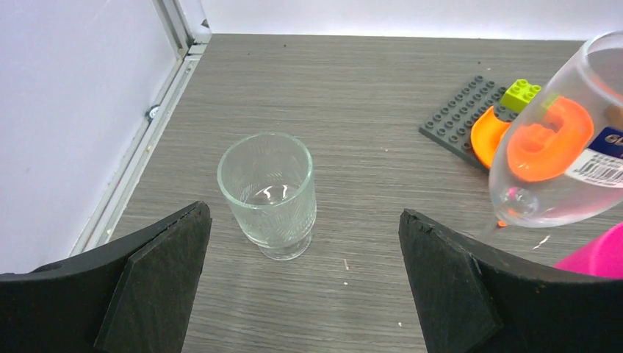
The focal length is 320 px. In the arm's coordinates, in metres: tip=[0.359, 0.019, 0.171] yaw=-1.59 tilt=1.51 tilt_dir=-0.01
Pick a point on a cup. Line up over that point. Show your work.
Cup: at (264, 173)
Spot straight below the gripper: (318, 307)
Offset right in the picture ≈ -0.041 m
Offset up in the picture ≈ 0.087 m
Picture right, in the arm's axes = (cos(yaw), sin(yaw)) = (cos(-1.59), sin(-1.59)) = (-0.019, -1.000)
Picture up, in the arm's axes = (-sin(yaw), cos(yaw)) = (1.000, -0.019)
Move = offset right × picture right + offset up × picture up = -0.041 × (-0.019, -1.000) + 0.087 × (1.000, -0.019) = (0.088, 0.039) m
Goal = tip + move = (0.359, 0.019) + (0.088, 0.039) = (0.447, 0.058) m
Length of the move = √(0.088² + 0.039²) = 0.096 m
Lined up before moving (within 0.02 m)? 0.096 ≥ 0.02, so no
